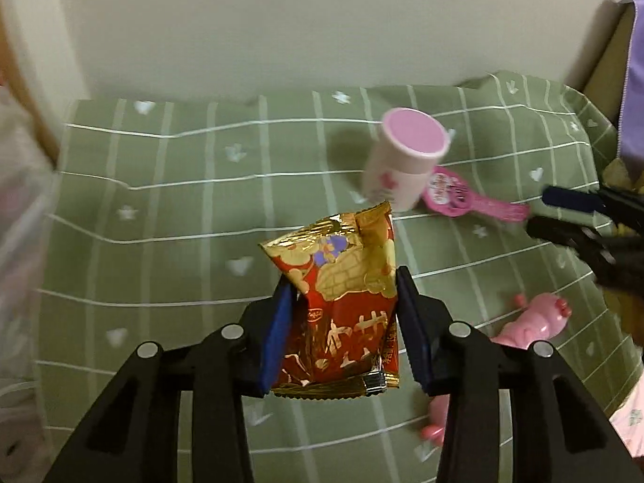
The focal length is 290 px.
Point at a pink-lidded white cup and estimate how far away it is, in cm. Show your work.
Position in the image: (412, 141)
Endpoints: (372, 146), (432, 171)
Span in pixels = √((432 - 372)² + (171 - 146)²) = 65 px
Actual span ≈ 4.5 cm
Distance from the camera = focal length · actual span / span in pixels = 290 · 4.5 / 65 = 20.1 cm
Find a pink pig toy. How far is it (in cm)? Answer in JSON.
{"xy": [546, 315], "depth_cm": 16.6}
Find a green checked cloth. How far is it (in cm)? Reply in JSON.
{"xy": [171, 192], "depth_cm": 20.5}
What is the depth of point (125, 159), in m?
0.195
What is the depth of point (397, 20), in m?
0.215
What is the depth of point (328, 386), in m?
0.094
